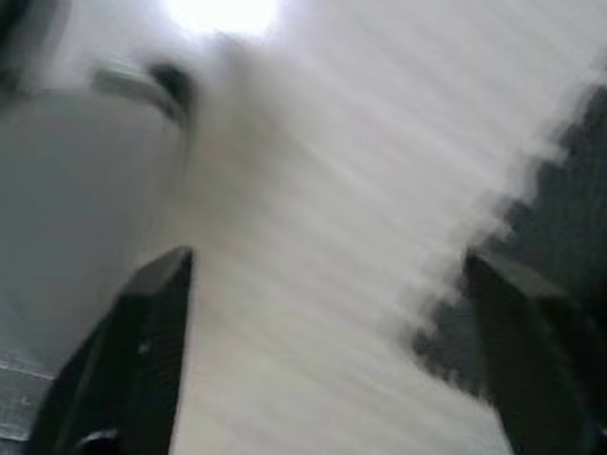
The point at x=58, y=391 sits 7.4cm from the camera.
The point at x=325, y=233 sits 67.0cm from the camera.
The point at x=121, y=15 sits 54.2cm from the camera.
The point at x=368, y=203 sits 66.3cm from the camera.
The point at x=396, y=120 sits 63.1cm from the camera.
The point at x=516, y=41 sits 62.8cm from the camera.
